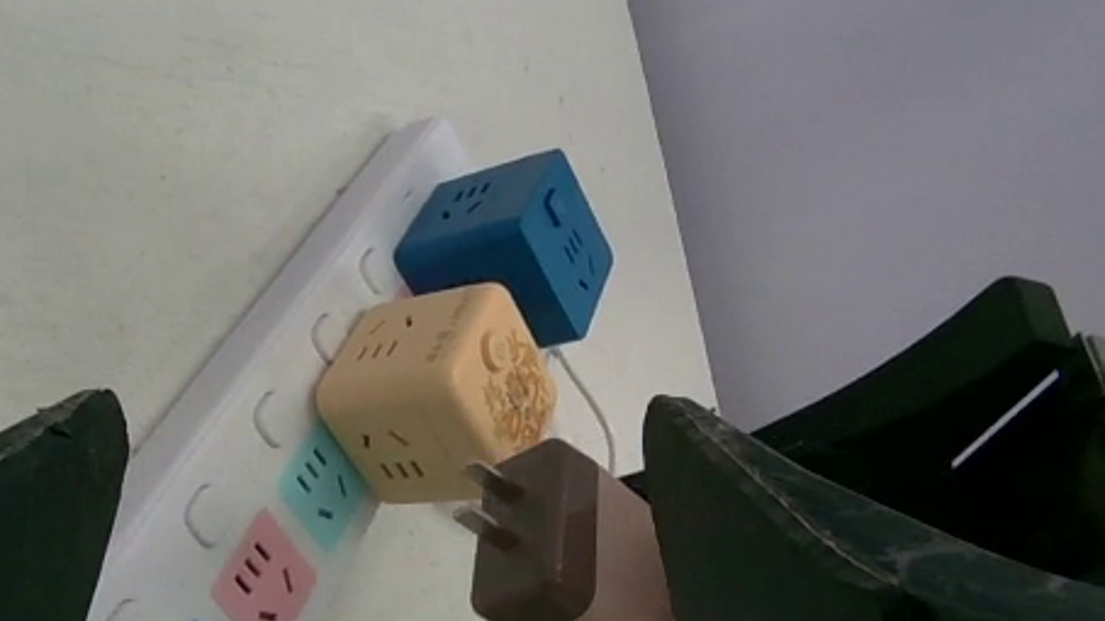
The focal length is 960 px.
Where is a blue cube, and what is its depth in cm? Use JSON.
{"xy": [512, 225], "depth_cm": 35.1}
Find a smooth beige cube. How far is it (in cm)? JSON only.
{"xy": [436, 385], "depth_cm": 29.7}
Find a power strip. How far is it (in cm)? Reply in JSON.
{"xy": [247, 512], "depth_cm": 29.4}
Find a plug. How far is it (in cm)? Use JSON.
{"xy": [570, 578], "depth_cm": 20.2}
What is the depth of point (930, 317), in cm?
69.4
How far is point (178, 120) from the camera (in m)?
0.343
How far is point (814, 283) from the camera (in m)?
0.736
